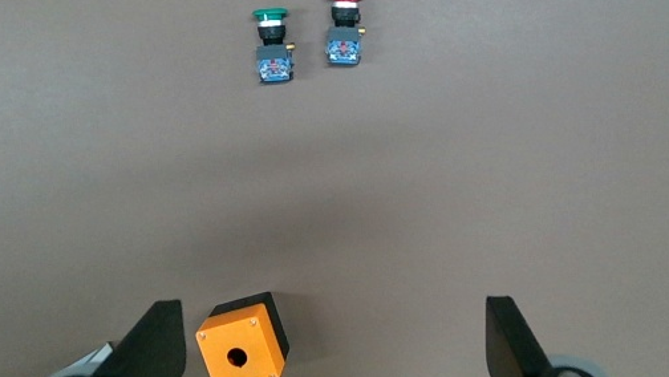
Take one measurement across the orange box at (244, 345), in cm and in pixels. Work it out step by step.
Real span ≈ 8.9 cm
Endpoints: (202, 357), (283, 334)
Span in the image = √((283 − 202)² + (357 − 334)²) = 84 px
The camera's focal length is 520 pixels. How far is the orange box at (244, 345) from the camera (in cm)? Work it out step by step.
Distance from the camera = focal length × real span ÷ span in the image = 520 × 8.9 ÷ 84 = 55.1 cm
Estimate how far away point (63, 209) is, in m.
0.602
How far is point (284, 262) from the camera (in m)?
0.598
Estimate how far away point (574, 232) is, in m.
0.578
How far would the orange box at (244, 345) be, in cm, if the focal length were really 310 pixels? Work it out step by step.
Distance from the camera = focal length × real span ÷ span in the image = 310 × 8.9 ÷ 84 = 32.8 cm
